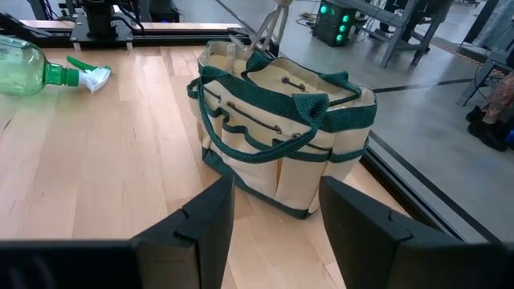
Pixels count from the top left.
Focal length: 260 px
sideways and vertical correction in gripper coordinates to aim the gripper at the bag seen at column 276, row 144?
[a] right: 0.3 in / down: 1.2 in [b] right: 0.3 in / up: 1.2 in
a
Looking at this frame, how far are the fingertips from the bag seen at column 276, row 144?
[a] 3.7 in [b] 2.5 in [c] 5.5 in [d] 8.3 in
c
